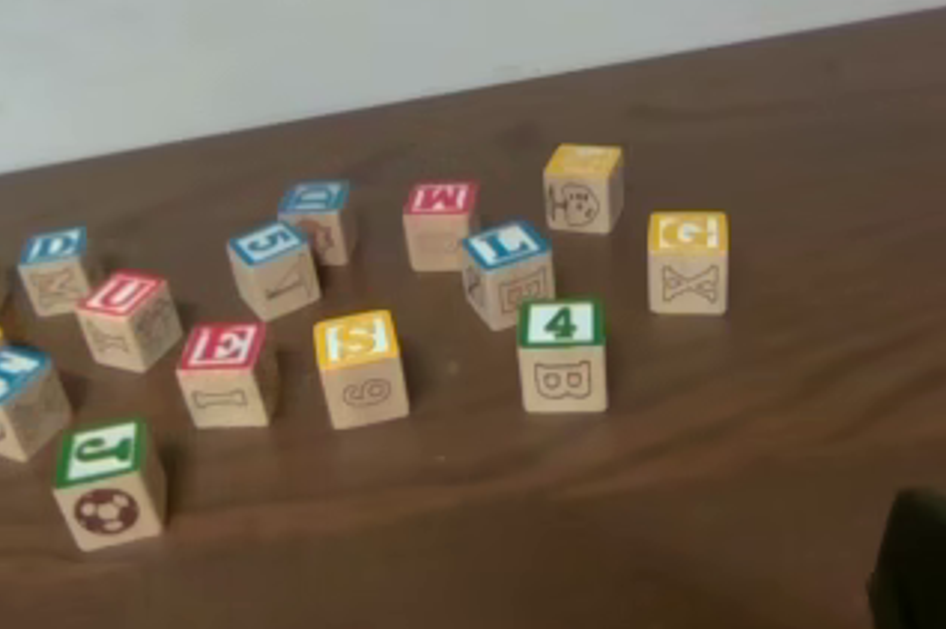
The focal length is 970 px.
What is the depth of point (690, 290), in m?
0.386
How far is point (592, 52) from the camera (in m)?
0.611
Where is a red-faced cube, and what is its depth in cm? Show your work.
Position in the image: (231, 380)
Opposite edges: (223, 327), (230, 425)
Size in pixels = √((230 - 223)² + (425 - 327)²) = 98 px
Real size ≈ 3.8 cm
Depth = focal length · real size / size in pixels = 970 · 3.8 / 98 = 37.6 cm
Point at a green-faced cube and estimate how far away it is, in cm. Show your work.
Position in the image: (562, 323)
Opposite edges: (560, 302), (565, 409)
Size in pixels = √((565 - 560)² + (409 - 302)²) = 107 px
Real size ≈ 3.9 cm
Depth = focal length · real size / size in pixels = 970 · 3.9 / 107 = 35.4 cm
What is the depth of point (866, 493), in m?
0.300
